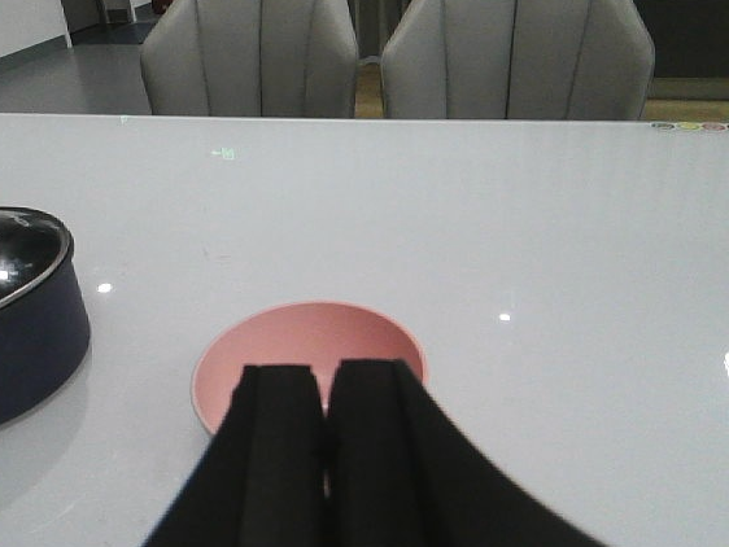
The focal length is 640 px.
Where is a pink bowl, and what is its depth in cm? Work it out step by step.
Pixel: (318, 335)
Edge pixels: (192, 381), (409, 333)
Apparent span = √((409 − 192)² + (381 − 333)²) = 222 px
Actual span ≈ 13.6 cm
Distance from the camera = focal length × actual span / apparent span = 640 × 13.6 / 222 = 39.2 cm
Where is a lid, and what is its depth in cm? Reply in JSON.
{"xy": [0, 252], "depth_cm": 46.0}
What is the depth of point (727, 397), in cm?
40.8
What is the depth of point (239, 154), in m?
0.837
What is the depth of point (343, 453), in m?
0.093
